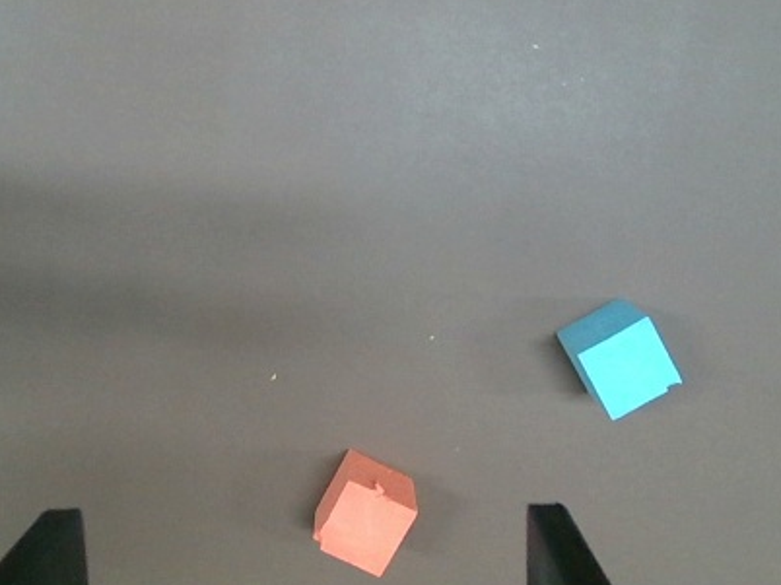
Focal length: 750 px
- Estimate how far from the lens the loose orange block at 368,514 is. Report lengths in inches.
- around 22.3 inches
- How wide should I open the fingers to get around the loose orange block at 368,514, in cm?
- around 7.3 centimeters
